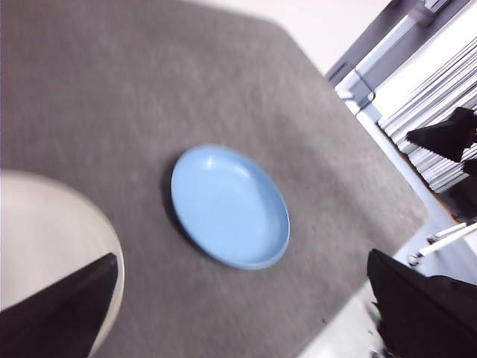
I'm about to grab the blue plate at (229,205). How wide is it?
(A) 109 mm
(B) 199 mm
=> (B) 199 mm
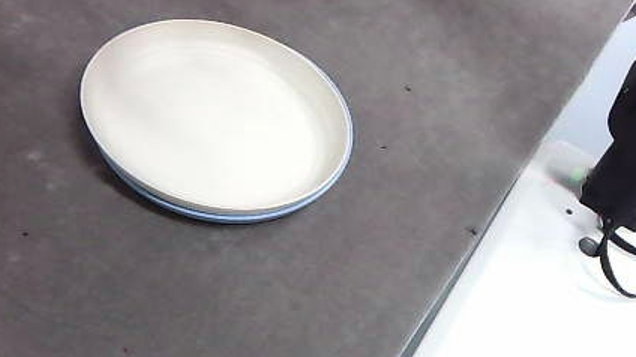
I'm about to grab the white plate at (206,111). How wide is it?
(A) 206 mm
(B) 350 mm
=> (A) 206 mm
